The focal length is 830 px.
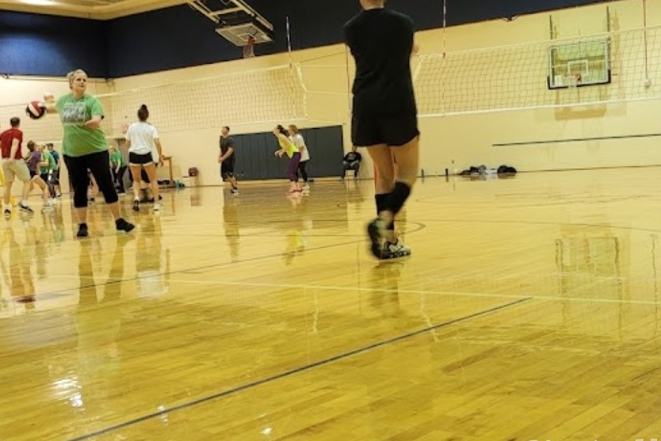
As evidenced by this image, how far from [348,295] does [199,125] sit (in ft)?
73.8

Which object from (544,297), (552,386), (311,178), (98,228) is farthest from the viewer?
(311,178)

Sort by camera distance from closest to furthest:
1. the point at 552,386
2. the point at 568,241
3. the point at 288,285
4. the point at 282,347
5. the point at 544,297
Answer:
the point at 552,386, the point at 282,347, the point at 544,297, the point at 288,285, the point at 568,241

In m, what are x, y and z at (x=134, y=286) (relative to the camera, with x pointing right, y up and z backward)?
(-1.02, -0.34, -4.38)

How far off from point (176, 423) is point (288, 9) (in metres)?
22.6

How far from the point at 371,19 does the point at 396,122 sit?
24.1 inches

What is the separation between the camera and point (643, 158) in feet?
61.5

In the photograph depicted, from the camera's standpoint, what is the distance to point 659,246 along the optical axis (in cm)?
469

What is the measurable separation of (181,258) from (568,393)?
3.89 metres

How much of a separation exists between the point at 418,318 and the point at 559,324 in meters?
0.52

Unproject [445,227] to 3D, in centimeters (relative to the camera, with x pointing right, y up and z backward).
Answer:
(95, -5, -687)

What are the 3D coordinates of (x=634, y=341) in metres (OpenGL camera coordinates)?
(0.92, -0.37, -2.51)

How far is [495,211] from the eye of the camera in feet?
27.0

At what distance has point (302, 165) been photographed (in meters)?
19.1

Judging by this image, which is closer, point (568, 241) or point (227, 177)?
point (568, 241)

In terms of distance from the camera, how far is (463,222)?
7255 mm

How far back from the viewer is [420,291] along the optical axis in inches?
144

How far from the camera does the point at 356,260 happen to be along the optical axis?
4.94m

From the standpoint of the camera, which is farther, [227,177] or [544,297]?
[227,177]

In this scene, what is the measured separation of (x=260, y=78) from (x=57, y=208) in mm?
10273

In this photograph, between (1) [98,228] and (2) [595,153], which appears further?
(2) [595,153]

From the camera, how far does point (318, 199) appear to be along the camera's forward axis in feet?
42.3

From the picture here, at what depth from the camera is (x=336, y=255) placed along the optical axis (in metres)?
5.26
